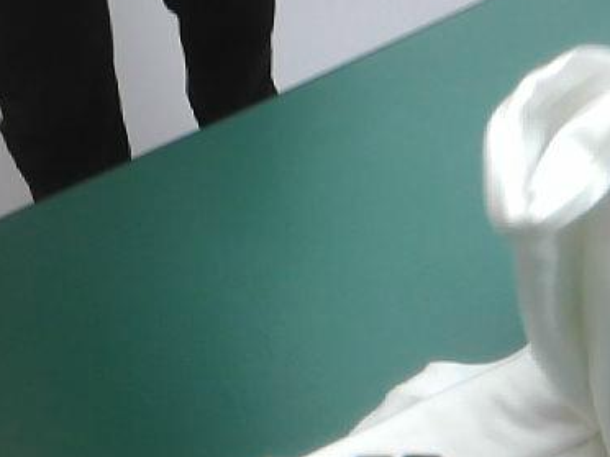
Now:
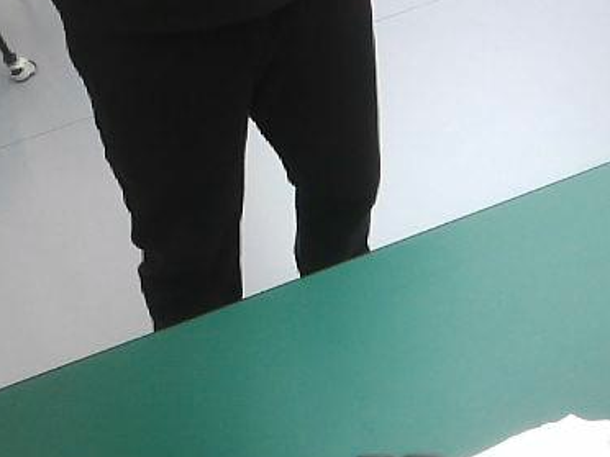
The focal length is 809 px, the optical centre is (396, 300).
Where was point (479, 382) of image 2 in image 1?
[393, 271]
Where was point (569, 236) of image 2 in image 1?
[496, 82]
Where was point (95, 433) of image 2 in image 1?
out of view
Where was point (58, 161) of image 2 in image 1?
out of view
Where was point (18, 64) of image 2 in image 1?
out of view
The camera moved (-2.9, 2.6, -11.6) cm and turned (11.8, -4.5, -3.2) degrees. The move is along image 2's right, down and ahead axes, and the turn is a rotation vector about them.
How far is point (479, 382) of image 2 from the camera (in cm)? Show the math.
Match in image 1: (393, 271)
Lens distortion: small
With the camera's turn undone = (393, 271) rotated by (-11.8, 4.5, 3.2) degrees = (454, 441)
Parallax in y = 441 − 382 = 59 px
Pixels from centre = 441 − 300 = 141 px
Depth = (focal length × move down − pixels from centre × move ahead) / parallax = (809 × 2.6 − 141 × (-11.6)) / 59 = (2103.4 − (-1635.6)) / 59 = 3739 / 59 = 63.4 cm
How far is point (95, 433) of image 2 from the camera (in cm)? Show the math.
Match in image 1: out of view, so can't triangulate
Depth ≈ 66.3 cm
